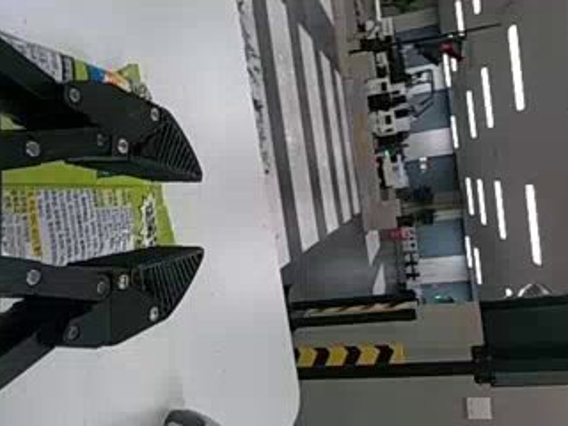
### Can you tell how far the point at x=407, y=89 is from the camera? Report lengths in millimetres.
About 10111mm from the camera.

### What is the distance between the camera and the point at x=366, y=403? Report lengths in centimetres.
Somewhere near 223.8cm.

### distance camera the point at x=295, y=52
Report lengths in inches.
Close to 146.9in.

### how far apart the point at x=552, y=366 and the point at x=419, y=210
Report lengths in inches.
547.1in

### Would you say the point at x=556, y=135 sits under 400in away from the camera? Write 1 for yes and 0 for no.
1

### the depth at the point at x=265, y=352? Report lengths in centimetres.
Depth: 55.4cm.

